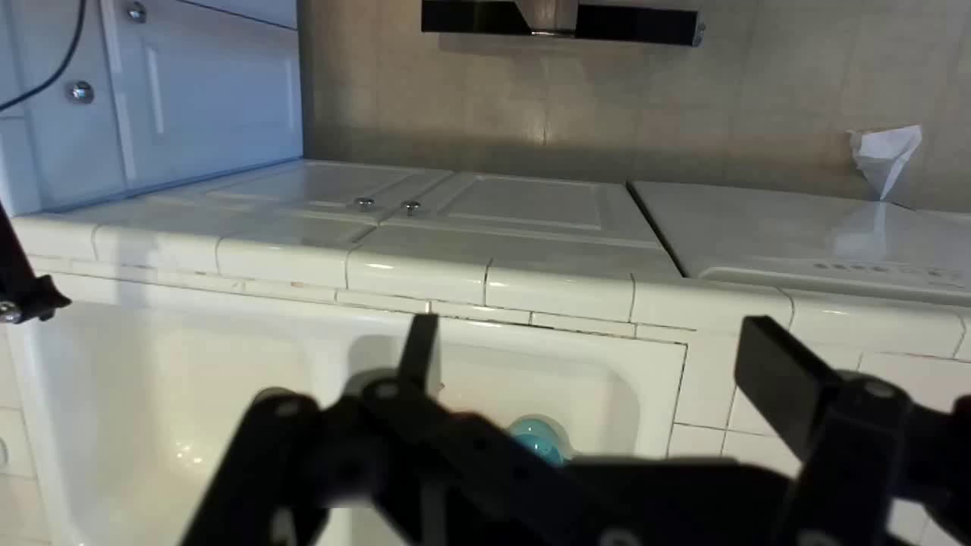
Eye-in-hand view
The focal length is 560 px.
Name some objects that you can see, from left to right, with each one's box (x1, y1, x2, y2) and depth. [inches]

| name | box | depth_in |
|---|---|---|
| white cabinet | [10, 0, 125, 209] | 28.5 |
| white sink | [11, 276, 683, 546] | 35.6 |
| white cabinet | [102, 0, 302, 188] | 36.4 |
| white cabinet | [205, 161, 451, 224] | 37.1 |
| white cabinet | [388, 173, 661, 248] | 35.9 |
| white dishwasher | [631, 182, 971, 306] | 30.4 |
| white paper | [850, 125, 922, 201] | 43.9 |

